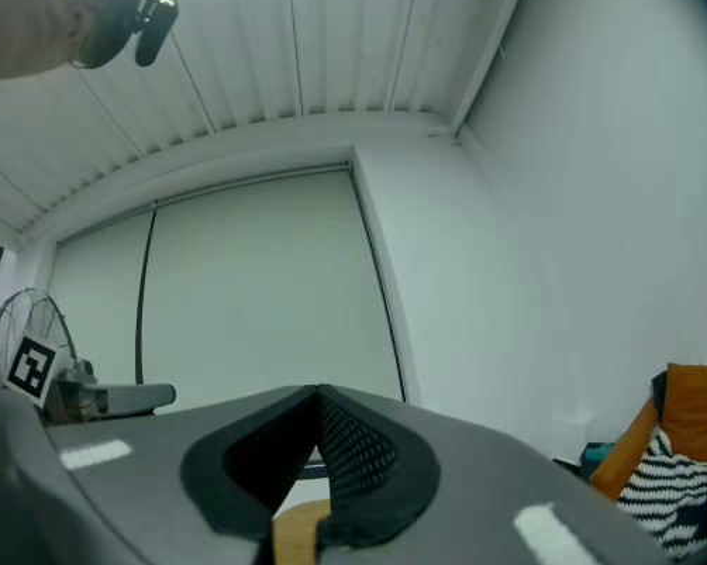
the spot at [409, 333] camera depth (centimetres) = 107
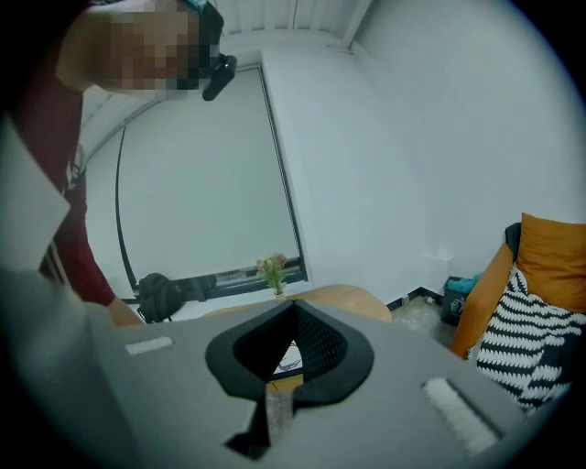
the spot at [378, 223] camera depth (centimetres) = 84
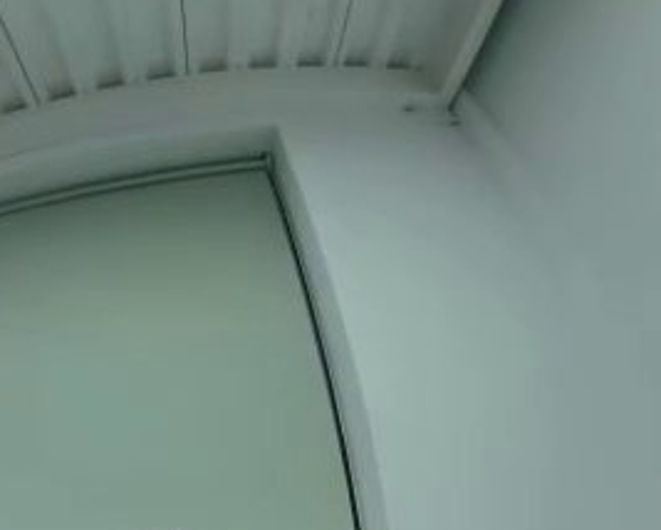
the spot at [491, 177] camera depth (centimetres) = 193
